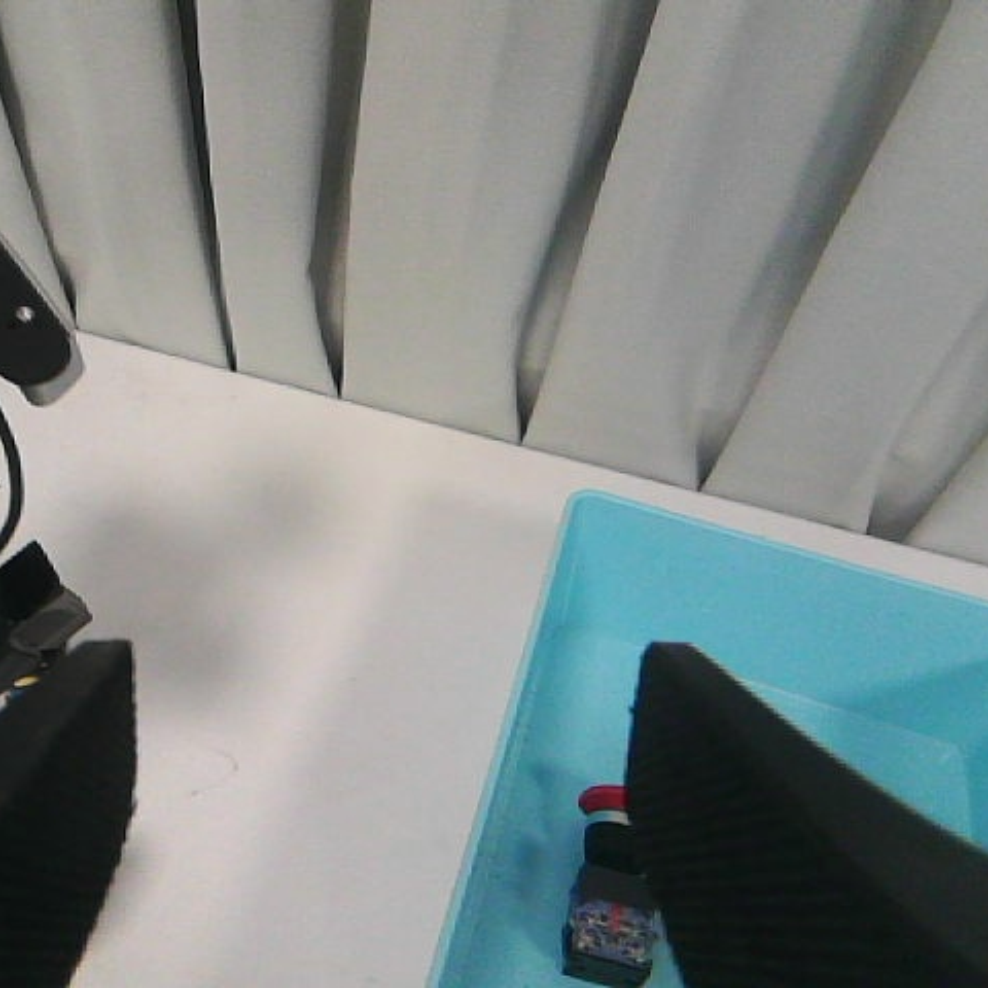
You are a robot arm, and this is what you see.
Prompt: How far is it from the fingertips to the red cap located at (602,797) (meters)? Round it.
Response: 0.37

